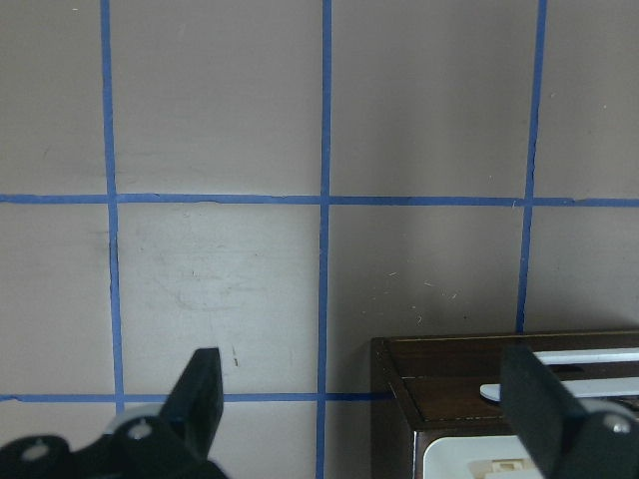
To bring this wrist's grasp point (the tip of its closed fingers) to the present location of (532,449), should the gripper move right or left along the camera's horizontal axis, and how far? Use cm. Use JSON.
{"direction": "right", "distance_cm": 4.2}

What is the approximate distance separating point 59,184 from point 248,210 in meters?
0.211

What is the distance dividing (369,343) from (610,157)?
1.175ft

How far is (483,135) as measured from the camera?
21.10 inches

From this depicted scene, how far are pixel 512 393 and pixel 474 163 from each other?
0.441 metres

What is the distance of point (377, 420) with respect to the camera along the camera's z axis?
51.5 centimetres

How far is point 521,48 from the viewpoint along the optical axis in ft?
1.726

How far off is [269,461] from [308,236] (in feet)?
0.924

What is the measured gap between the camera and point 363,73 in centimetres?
52.2

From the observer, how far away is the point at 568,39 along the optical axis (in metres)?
0.527

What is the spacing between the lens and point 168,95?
0.515m

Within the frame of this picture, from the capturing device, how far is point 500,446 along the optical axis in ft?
1.107

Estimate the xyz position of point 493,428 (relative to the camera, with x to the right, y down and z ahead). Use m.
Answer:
(0.125, 0.144, 0.351)

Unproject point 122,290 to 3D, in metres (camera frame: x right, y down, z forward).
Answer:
(-0.236, 0.061, 0.538)

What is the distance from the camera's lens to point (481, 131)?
1.756 ft

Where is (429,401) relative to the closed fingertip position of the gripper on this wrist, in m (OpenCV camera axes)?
(0.075, 0.100, 0.236)

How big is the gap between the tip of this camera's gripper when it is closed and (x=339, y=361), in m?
0.415

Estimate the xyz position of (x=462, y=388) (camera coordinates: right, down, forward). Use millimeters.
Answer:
(121, 135, 419)

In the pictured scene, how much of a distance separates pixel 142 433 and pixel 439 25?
1.742 feet

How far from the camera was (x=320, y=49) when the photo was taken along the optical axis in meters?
0.516

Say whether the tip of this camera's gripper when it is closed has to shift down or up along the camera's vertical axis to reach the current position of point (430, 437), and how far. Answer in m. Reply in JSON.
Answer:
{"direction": "down", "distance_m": 0.110}

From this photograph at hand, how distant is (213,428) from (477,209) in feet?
1.540
